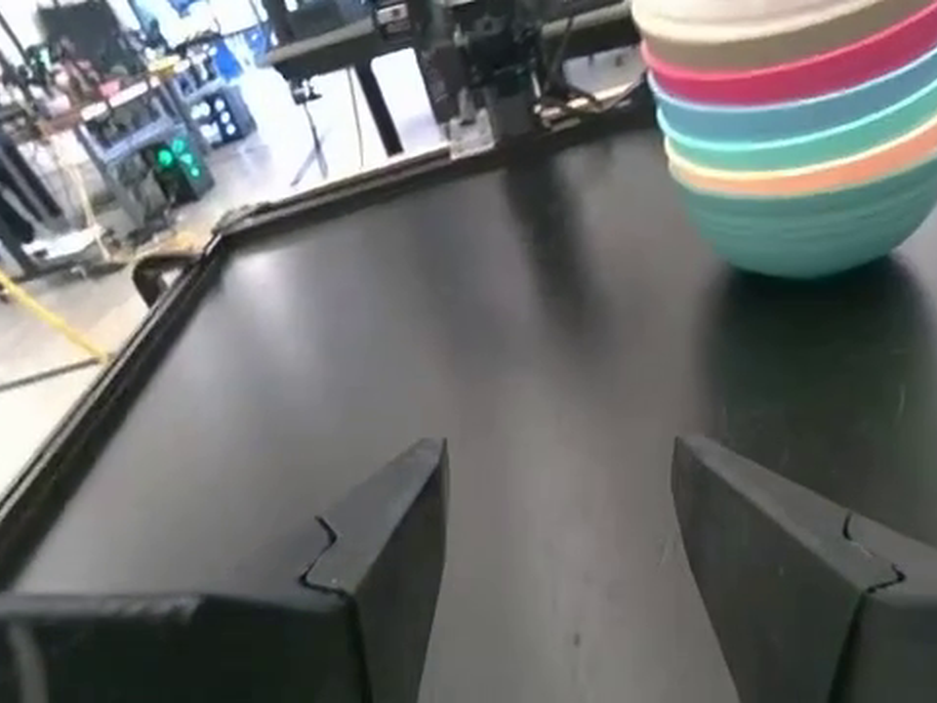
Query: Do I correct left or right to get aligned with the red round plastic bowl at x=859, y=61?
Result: right
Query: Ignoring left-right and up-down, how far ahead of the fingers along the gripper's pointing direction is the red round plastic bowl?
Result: 18.4 cm
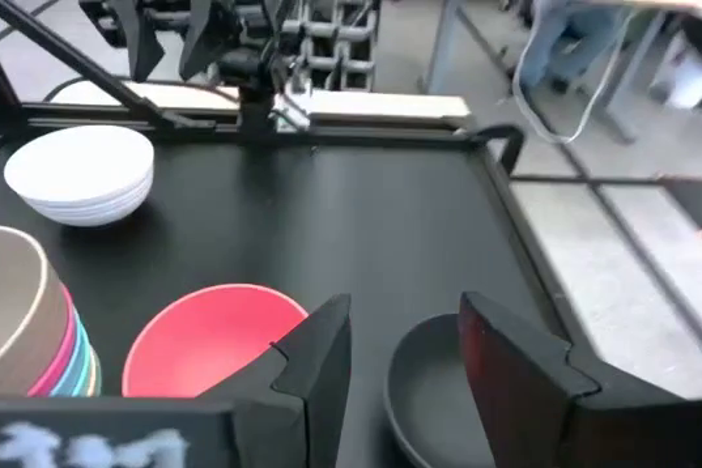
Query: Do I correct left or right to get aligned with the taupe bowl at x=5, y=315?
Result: left
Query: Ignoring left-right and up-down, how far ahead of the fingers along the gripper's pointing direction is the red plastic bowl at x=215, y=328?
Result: 23.6 cm
